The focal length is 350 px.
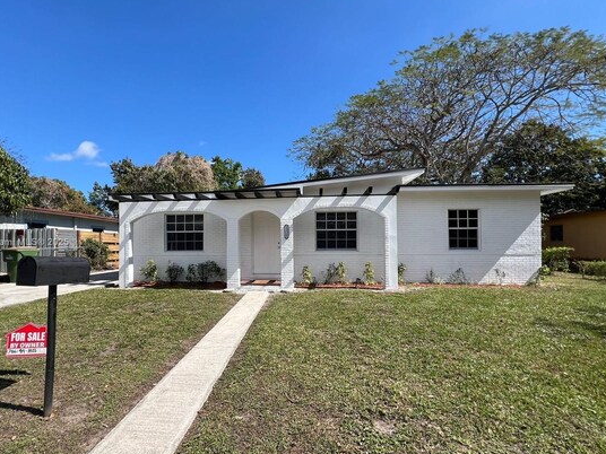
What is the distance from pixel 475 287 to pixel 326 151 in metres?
15.1

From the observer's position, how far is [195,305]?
7779 mm

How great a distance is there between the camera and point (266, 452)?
100 inches

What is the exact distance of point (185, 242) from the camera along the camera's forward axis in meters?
11.5

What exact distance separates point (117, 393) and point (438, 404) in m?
3.23

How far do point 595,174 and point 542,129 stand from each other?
5.53m

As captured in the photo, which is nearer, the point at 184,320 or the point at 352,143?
the point at 184,320

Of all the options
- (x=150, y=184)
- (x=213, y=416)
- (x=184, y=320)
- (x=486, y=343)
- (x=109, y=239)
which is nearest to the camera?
(x=213, y=416)

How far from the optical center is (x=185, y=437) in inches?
107

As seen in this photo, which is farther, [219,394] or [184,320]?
[184,320]

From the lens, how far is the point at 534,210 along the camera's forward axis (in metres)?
11.3

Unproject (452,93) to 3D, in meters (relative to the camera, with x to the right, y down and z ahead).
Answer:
(8.15, -7.30, 19.82)

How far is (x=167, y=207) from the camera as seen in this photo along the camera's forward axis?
10.3m

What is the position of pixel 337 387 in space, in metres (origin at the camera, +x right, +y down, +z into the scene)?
(0.36, 1.71, 3.61)

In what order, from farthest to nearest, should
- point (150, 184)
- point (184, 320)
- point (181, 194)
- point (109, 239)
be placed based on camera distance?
1. point (150, 184)
2. point (109, 239)
3. point (181, 194)
4. point (184, 320)

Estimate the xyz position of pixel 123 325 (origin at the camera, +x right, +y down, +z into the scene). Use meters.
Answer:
(-3.22, 1.78, 5.99)

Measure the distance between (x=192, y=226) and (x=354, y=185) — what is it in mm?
5555

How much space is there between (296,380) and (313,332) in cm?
183

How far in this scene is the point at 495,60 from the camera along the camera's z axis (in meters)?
18.5

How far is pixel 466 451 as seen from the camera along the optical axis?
2.61 meters

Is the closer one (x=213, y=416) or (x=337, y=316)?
(x=213, y=416)

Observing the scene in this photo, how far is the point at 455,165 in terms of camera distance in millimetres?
22095

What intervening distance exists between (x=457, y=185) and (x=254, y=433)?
10.0 metres
